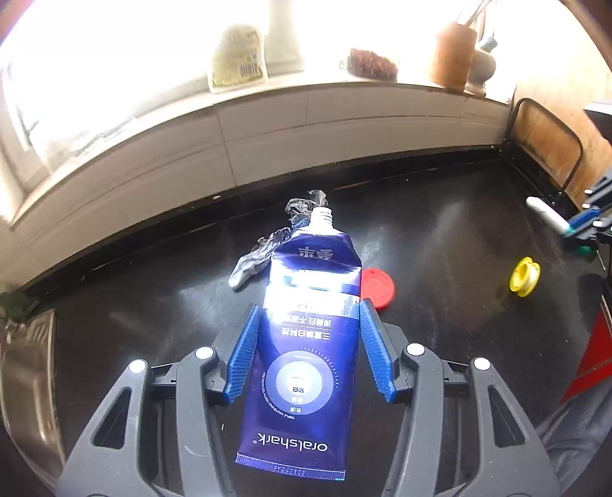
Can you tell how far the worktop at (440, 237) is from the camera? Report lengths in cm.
31.0 centimetres

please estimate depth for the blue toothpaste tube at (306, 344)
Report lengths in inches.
4.2 inches

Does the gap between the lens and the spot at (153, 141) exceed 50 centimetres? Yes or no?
no

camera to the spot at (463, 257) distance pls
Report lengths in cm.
28.8 centimetres

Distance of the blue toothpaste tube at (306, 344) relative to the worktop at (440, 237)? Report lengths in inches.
11.5 inches

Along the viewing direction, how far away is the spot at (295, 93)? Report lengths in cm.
24.5 centimetres

